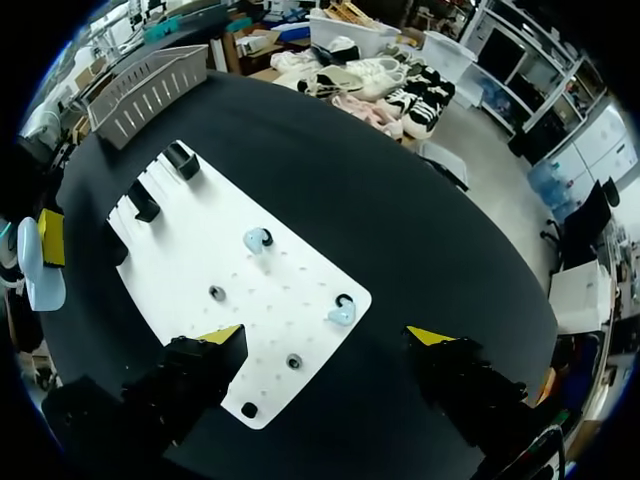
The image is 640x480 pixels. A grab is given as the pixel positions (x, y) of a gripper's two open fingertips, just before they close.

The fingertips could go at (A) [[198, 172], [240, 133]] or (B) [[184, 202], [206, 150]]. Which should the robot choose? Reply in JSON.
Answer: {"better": "B", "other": "finger_hits_object"}

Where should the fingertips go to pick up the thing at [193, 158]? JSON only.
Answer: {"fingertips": [[174, 198], [217, 154]]}

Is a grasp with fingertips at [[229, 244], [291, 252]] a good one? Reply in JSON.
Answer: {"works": true}

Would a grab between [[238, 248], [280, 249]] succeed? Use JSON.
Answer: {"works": true}

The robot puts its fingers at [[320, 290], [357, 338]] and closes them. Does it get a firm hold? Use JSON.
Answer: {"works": true}

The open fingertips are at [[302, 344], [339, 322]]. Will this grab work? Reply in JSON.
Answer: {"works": false, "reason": "finger_hits_object"}

